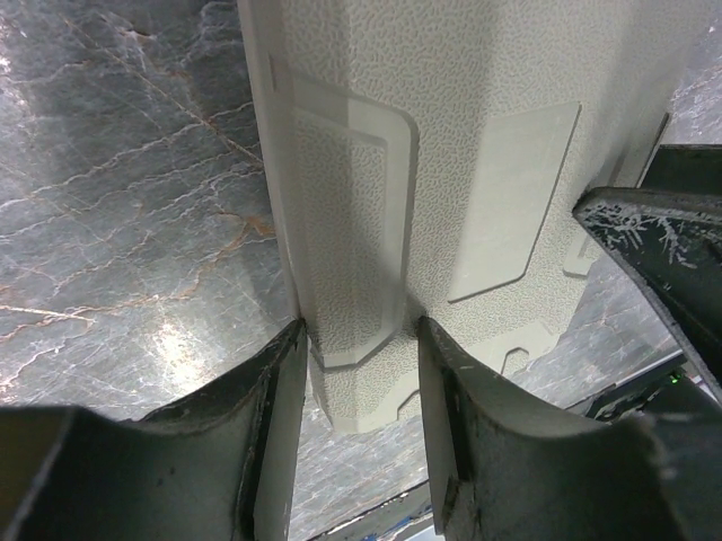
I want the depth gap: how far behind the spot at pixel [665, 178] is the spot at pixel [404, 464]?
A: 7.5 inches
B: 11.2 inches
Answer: A
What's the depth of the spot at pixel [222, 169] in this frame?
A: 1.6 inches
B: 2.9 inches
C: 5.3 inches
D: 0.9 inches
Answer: C
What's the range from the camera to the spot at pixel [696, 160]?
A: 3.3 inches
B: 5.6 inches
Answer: B
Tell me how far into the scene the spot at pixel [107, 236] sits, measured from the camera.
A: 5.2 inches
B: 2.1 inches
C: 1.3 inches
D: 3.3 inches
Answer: A
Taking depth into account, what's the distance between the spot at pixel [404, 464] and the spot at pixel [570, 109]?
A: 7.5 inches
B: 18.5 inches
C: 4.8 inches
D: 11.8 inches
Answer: D
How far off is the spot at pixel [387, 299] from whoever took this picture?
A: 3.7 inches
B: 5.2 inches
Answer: B
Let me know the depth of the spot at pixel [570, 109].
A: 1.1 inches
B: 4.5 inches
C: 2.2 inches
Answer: B
